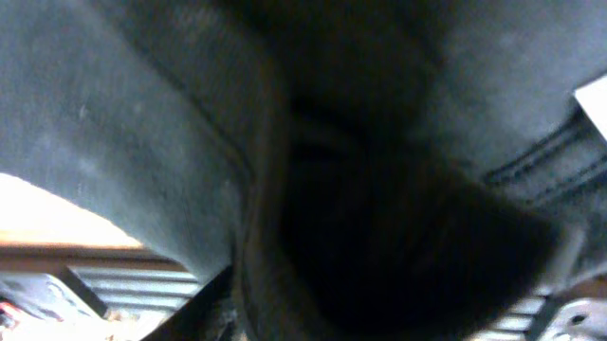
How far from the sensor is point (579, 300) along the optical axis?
16.8 centimetres

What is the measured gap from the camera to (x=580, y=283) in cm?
16.1

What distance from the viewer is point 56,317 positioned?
23.4cm

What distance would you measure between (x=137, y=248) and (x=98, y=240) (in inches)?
1.16

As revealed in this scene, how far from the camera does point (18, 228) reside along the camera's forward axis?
226mm

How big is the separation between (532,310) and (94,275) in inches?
11.22

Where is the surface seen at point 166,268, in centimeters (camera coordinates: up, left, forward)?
(-6.6, 8.9, 20.2)

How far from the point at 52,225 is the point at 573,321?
13.20 inches

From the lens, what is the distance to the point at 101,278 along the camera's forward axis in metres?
0.22

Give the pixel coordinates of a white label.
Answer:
[592,99]

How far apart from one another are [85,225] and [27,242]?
7.5 centimetres

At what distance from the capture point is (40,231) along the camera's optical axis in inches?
8.80

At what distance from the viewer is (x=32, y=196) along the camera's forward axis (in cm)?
20.0

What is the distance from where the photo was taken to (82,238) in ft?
0.70

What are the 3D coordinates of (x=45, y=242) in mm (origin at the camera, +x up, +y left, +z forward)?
(-56, 194, 230)
